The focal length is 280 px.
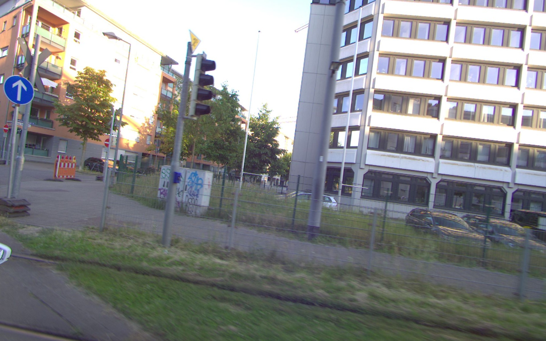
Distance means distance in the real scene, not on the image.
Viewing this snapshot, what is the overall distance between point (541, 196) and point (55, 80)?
46.1m

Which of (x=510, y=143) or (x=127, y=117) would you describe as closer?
(x=510, y=143)

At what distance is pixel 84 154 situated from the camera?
86.4ft

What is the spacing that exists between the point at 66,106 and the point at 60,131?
244 inches

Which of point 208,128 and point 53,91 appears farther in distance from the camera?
point 53,91

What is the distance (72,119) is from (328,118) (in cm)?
2787

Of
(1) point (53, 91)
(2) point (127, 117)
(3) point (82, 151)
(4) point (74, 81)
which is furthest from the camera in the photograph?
(2) point (127, 117)

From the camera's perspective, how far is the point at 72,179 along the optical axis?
55.7ft

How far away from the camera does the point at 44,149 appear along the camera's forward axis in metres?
29.6

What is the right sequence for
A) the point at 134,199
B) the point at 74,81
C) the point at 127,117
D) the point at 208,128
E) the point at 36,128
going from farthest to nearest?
the point at 127,117, the point at 36,128, the point at 74,81, the point at 208,128, the point at 134,199

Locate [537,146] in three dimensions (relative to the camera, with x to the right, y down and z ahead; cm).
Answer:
(2137, -250, 2278)

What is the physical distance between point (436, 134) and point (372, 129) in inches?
203

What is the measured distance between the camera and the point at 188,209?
29.9 feet

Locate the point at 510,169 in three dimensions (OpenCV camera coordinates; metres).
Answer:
(19.26, -0.66, 22.92)

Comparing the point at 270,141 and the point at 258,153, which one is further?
the point at 258,153

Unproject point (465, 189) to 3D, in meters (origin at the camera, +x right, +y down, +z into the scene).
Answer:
(16.02, 0.89, 23.44)

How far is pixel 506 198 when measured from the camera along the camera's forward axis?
23155 mm

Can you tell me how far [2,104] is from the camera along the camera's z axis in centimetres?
2820

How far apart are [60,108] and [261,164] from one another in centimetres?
1750

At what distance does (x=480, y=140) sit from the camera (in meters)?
23.3

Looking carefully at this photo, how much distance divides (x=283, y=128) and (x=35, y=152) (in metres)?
24.4

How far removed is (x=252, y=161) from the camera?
2403 centimetres

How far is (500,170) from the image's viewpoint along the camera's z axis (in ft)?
75.3
